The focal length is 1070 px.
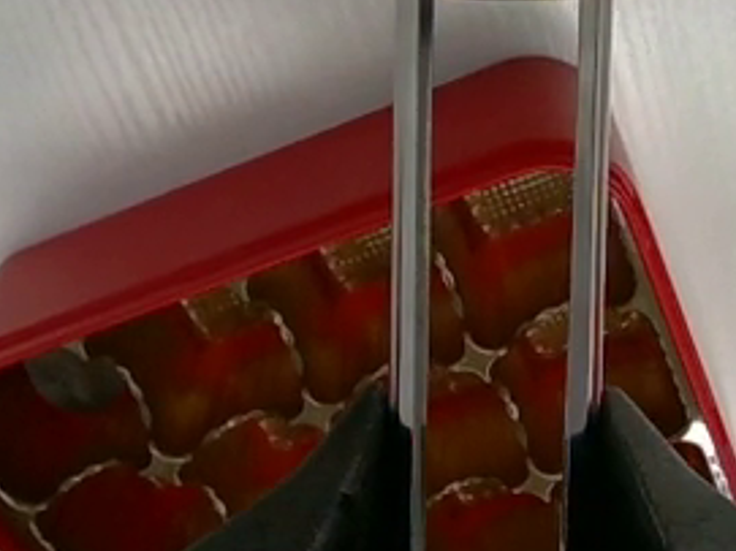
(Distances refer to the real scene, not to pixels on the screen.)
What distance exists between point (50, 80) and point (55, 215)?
39mm

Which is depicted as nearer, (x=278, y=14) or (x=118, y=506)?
(x=278, y=14)

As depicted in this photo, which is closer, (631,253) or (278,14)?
(631,253)

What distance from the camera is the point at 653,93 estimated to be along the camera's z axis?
0.880 ft

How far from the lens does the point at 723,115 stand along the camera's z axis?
0.885ft

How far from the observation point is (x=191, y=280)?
0.792 ft

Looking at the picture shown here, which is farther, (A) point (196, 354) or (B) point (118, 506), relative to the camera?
(B) point (118, 506)

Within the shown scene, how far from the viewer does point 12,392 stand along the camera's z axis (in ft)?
0.968

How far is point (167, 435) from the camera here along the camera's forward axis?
0.921ft

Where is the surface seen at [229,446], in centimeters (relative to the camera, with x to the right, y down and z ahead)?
(-3.5, 4.4, 28.4)

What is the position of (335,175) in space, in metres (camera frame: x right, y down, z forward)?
(-0.007, -0.023, 0.252)

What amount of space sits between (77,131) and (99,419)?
0.249ft

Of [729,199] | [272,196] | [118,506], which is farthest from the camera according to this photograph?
[118,506]

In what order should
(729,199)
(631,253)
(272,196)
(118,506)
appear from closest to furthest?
(631,253), (272,196), (729,199), (118,506)

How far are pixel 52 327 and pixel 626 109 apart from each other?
14.9 centimetres

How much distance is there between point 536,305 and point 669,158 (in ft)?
0.188

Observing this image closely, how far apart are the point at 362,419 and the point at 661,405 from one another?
0.163 metres

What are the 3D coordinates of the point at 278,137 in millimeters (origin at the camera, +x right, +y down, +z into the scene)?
(-22, -36, 284)

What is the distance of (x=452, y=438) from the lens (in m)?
0.300

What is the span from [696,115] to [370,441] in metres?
0.184

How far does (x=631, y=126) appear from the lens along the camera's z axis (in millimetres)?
274

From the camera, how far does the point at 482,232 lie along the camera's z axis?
28.3cm

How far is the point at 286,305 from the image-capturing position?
277 millimetres
